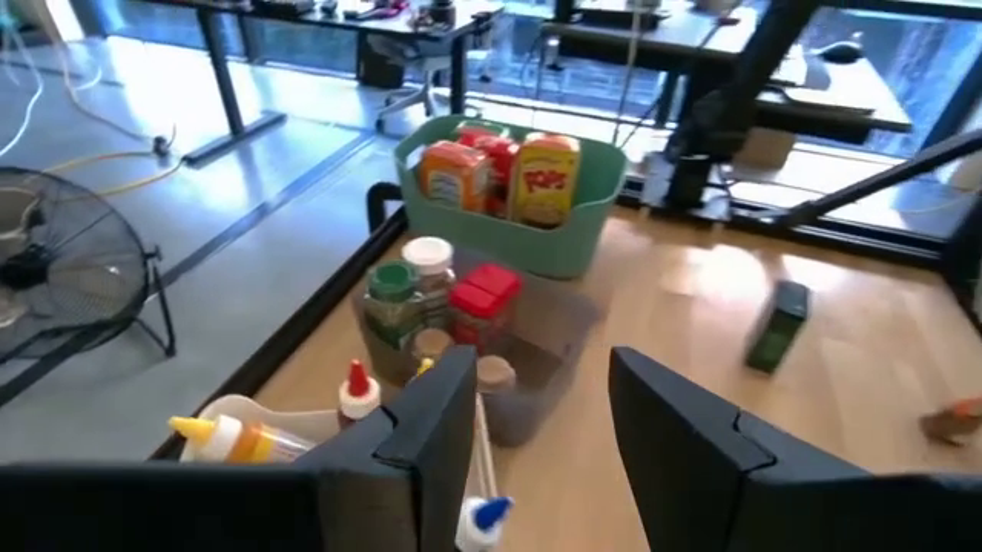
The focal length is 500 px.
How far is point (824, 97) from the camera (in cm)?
104.3
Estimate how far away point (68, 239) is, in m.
1.375
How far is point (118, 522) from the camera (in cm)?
3.6
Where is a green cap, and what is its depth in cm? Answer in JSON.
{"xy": [393, 275], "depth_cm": 42.6}
